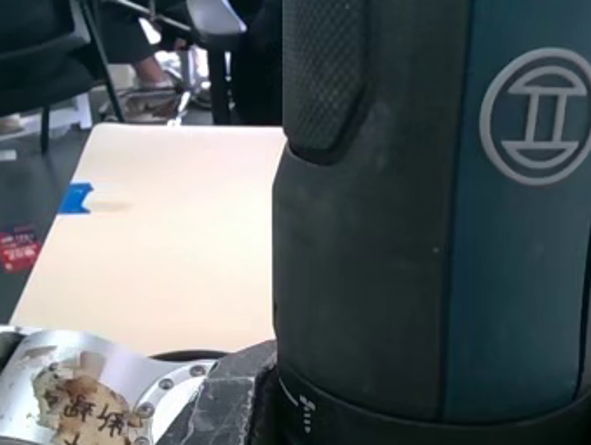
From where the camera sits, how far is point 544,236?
62 mm

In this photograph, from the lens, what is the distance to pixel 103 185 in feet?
1.733

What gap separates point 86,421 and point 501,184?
20.7cm

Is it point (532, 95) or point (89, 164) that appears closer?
point (532, 95)

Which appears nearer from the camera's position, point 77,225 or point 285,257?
point 285,257

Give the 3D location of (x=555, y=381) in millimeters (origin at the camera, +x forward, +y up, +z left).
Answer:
(66, -16, -26)

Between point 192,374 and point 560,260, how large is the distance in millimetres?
209

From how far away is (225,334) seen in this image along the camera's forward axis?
0.387 metres

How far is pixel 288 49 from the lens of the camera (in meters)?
0.070

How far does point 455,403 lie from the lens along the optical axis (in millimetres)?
65

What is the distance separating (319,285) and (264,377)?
0.051 ft

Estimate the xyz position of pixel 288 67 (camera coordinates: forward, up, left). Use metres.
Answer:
(0.070, 0.015, 0.000)

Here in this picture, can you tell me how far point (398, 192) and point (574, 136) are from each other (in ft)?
0.055

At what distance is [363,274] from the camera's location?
0.065m

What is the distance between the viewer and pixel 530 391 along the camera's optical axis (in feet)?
0.216

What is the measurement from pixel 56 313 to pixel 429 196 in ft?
1.223

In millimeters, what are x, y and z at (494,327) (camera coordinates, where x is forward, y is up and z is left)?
(63, -10, -19)

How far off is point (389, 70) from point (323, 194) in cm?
1.3

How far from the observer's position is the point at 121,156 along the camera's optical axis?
1.883 ft

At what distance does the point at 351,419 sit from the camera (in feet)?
0.226

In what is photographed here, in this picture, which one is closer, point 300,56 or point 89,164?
point 300,56
